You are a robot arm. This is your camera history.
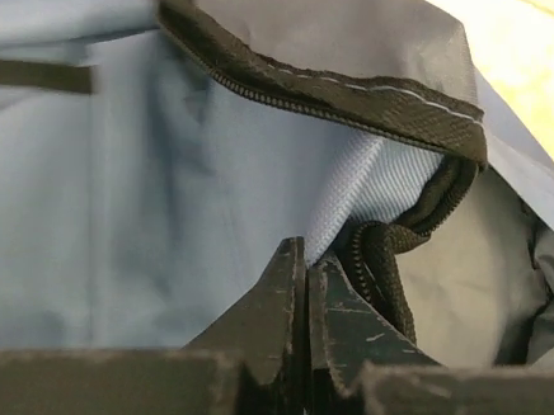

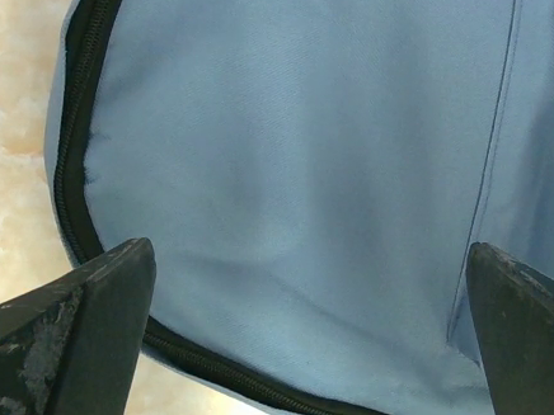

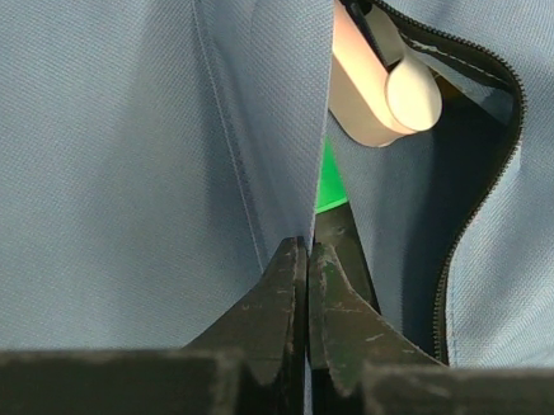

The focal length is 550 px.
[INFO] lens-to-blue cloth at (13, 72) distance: 171 mm.
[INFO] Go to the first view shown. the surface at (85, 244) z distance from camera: 252 mm.
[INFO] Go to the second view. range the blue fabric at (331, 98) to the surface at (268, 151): 36 mm.
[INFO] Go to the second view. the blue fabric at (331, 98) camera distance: 239 mm.
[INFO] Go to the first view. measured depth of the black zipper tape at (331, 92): 128 mm.
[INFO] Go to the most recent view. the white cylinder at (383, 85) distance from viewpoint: 197 mm.
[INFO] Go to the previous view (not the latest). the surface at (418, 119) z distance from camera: 239 mm.
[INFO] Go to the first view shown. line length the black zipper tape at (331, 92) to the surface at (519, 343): 247 mm.
